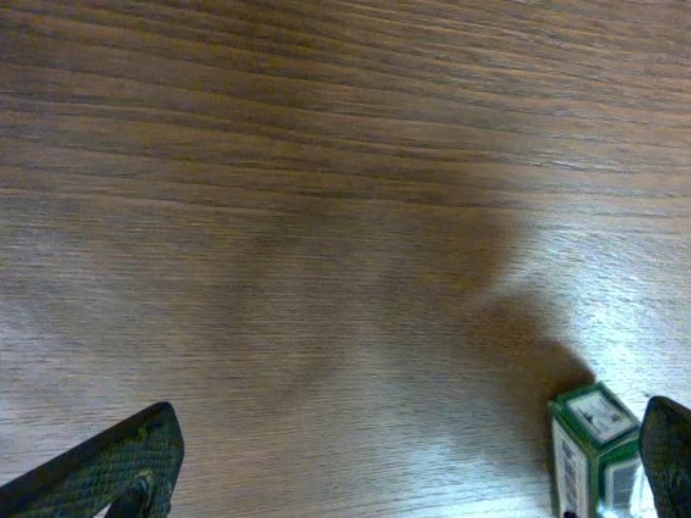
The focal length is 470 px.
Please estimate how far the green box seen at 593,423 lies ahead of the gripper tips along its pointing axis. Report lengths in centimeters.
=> Estimated 6.7 cm.
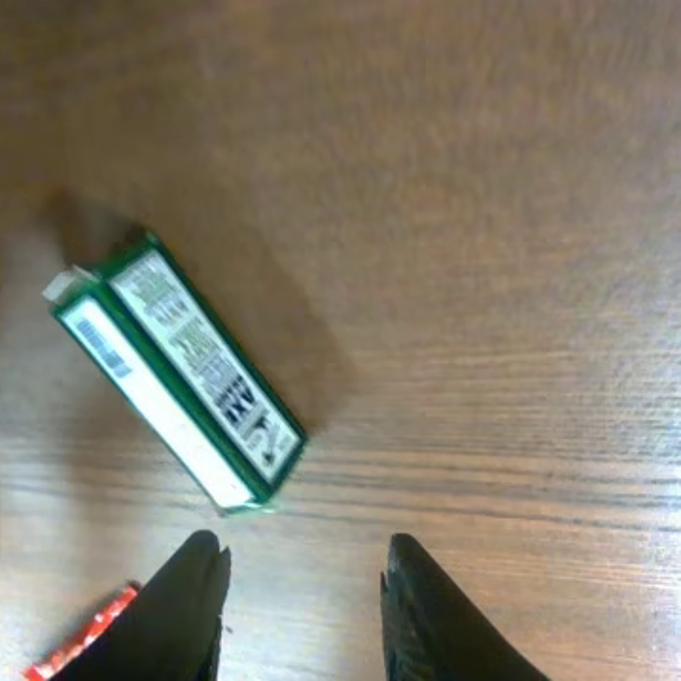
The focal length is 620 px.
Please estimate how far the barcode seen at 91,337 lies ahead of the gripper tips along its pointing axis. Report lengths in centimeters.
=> Estimated 10.2 cm.
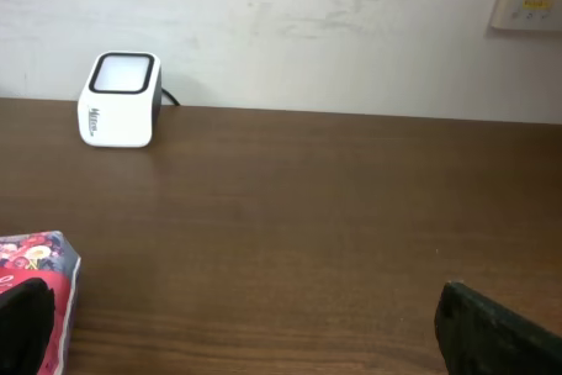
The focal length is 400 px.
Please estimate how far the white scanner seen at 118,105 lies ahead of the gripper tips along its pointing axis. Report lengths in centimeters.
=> Estimated 38.9 cm.
